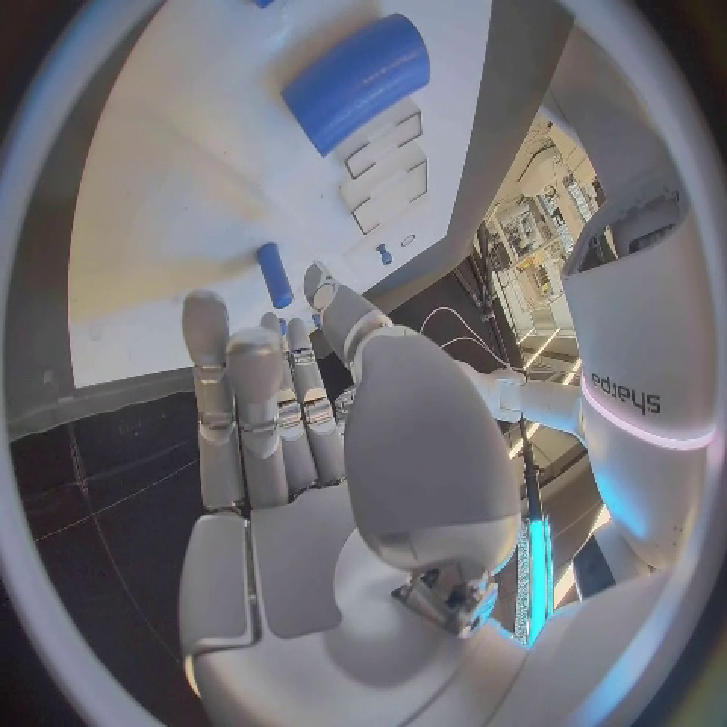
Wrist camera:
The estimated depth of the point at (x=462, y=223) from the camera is 32.2 cm.
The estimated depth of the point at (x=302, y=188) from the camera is 11.9 cm.
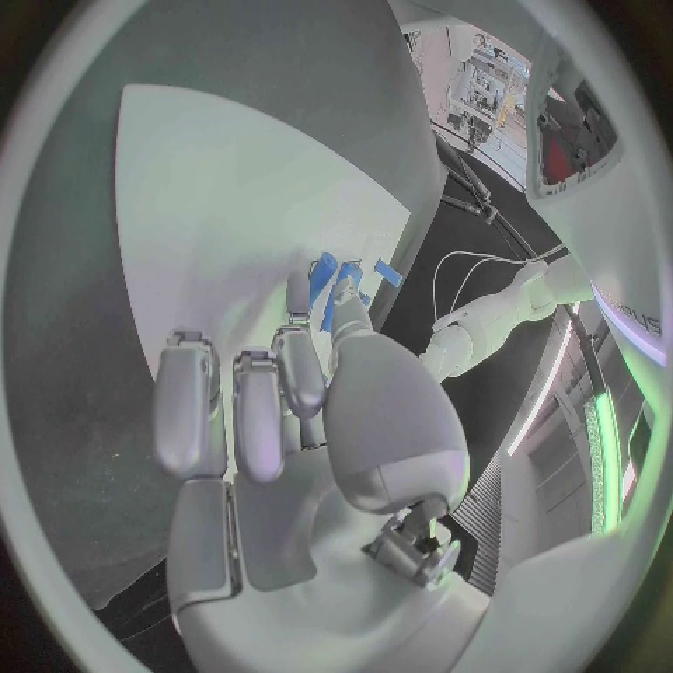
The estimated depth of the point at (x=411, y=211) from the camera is 31.9 cm.
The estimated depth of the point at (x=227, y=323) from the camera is 11.5 cm.
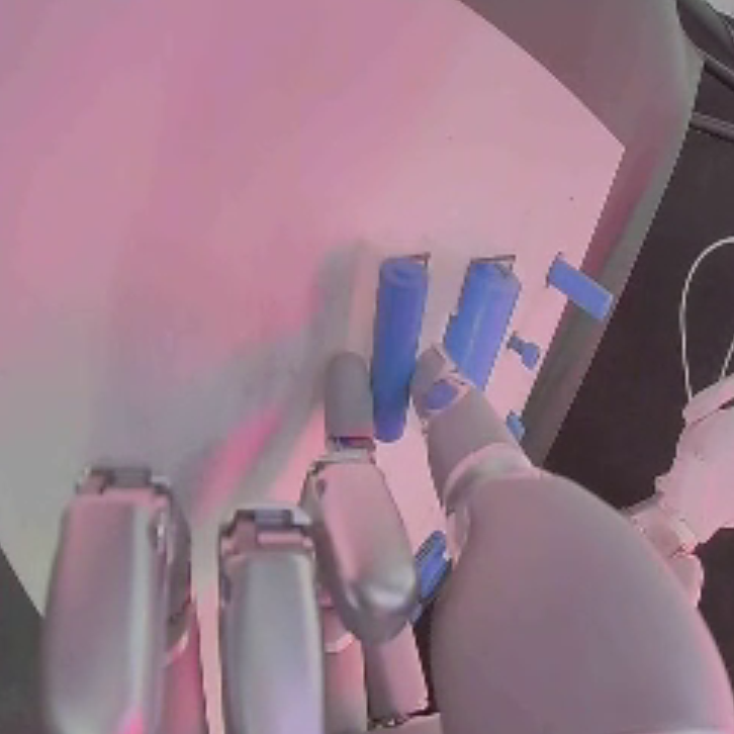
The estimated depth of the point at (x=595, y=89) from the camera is 20.6 cm.
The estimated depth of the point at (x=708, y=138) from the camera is 50.7 cm.
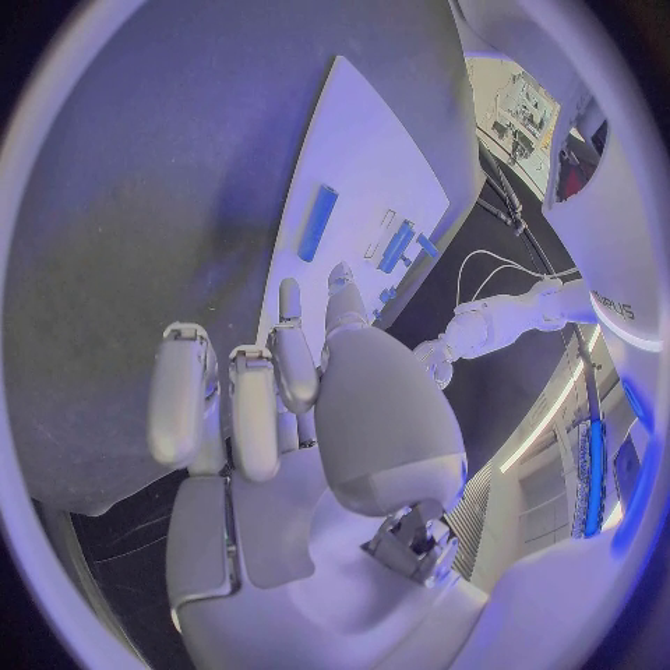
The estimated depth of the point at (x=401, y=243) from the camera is 22.1 cm.
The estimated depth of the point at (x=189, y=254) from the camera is 9.5 cm.
